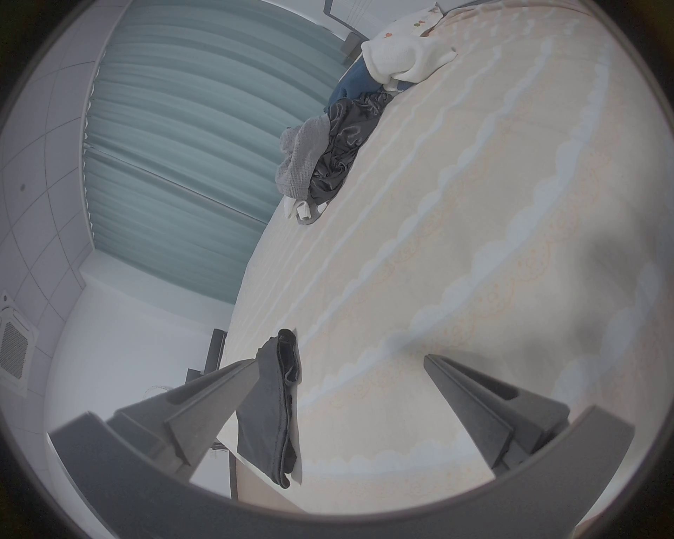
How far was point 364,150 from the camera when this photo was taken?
11.87 inches

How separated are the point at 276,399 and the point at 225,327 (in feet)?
8.896

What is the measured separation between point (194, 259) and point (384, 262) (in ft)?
8.250

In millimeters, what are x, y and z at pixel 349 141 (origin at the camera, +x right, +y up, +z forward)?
(25, 255, 319)

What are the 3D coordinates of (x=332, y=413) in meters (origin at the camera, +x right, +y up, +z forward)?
(-0.004, -0.133, 0.141)

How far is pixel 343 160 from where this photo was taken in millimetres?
321

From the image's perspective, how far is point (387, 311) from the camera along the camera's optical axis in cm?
14.0

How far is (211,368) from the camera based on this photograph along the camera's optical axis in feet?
6.206

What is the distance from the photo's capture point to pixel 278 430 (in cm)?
17.7

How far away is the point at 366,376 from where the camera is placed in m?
0.130

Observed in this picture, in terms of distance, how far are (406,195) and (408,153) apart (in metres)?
0.070

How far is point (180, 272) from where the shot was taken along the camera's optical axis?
199.9 cm

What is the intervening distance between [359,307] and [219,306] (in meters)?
2.949

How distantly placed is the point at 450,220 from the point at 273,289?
0.427 metres

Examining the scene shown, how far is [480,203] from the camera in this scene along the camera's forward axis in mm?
100

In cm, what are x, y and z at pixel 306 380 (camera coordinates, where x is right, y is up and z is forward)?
(-3.6, -13.3, 19.6)

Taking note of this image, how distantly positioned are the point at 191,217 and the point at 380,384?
2.190 meters

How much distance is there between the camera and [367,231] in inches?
7.98

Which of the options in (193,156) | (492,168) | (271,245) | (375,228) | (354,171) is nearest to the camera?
(492,168)

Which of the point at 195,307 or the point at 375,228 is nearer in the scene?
the point at 375,228

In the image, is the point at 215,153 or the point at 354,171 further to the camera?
the point at 215,153

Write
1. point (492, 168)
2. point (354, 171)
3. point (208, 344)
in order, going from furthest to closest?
point (208, 344) > point (354, 171) > point (492, 168)

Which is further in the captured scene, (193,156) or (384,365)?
(193,156)
